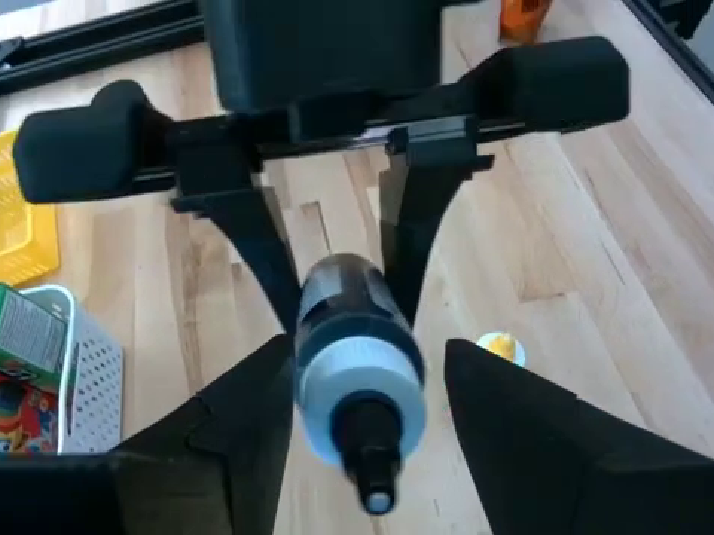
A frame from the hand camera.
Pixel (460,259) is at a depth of 397 mm.
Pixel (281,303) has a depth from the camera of 167 mm.
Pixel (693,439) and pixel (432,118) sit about 294 mm from each other.
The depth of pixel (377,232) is 417 mm.
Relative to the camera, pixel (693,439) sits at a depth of 318 mm.
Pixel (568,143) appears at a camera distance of 443 mm.
